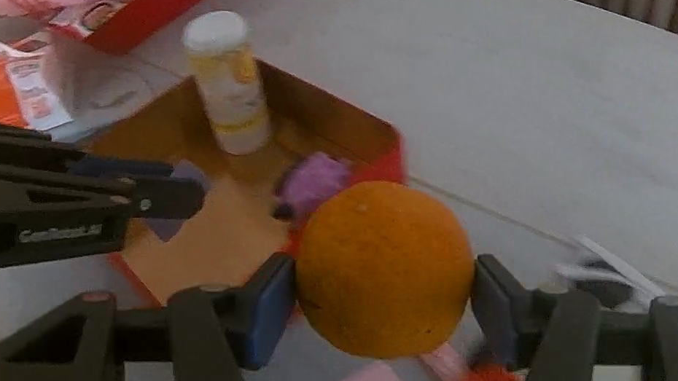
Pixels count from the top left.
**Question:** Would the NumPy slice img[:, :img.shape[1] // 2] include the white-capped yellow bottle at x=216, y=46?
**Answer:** yes

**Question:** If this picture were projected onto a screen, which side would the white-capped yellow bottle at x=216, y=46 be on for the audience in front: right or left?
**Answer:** left

